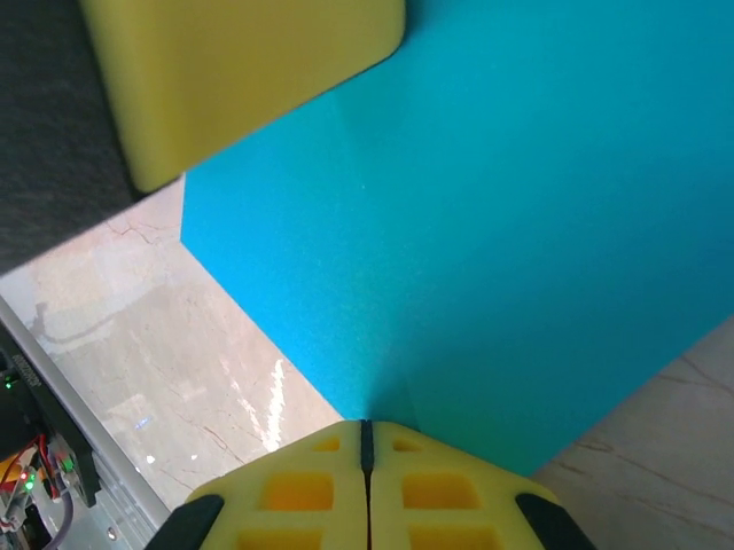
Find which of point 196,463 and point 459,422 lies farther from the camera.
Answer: Point 196,463.
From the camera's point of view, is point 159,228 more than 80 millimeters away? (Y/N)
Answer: Y.
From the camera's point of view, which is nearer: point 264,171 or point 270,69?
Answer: Point 270,69.
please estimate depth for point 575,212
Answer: 54 millimeters.
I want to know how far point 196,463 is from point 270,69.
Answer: 169 millimeters.
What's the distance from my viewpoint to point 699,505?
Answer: 55 millimeters.
